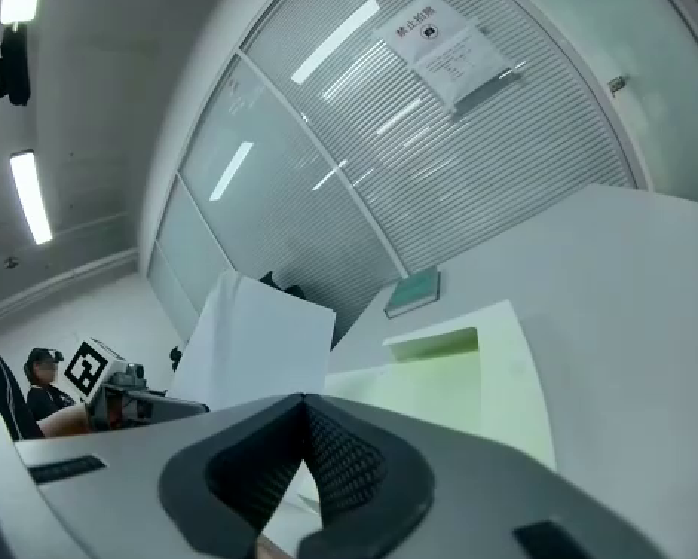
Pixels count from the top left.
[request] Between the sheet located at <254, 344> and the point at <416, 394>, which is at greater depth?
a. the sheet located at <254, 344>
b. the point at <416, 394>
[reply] b.
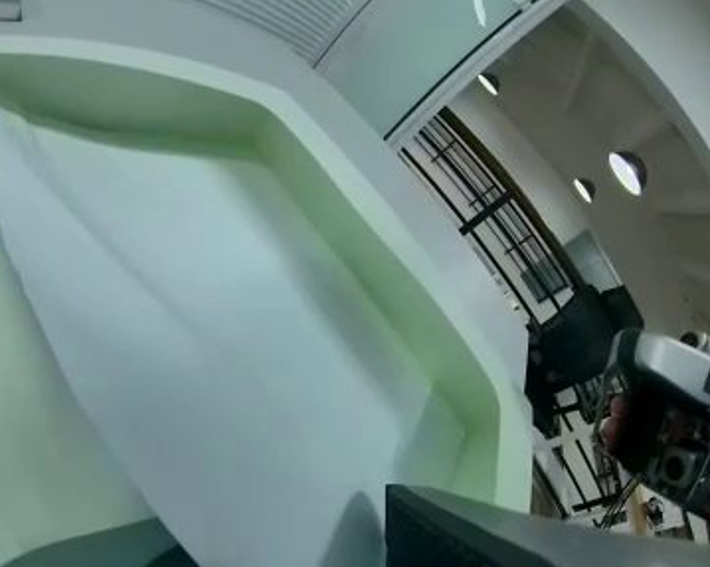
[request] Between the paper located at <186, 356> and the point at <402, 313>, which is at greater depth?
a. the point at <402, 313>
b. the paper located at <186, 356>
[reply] a.
